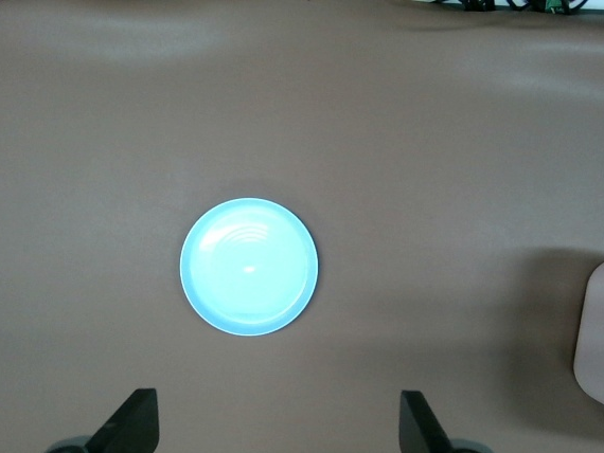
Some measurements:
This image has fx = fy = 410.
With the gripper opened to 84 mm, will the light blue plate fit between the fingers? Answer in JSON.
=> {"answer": false}
